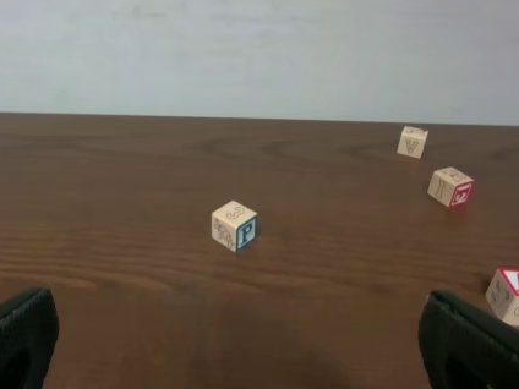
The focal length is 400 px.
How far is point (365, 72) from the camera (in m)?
0.608
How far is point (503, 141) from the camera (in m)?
0.573
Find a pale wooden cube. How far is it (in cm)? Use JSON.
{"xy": [413, 136], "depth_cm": 50.8}
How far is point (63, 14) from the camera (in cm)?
57.8
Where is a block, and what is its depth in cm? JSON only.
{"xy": [234, 219], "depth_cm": 35.4}
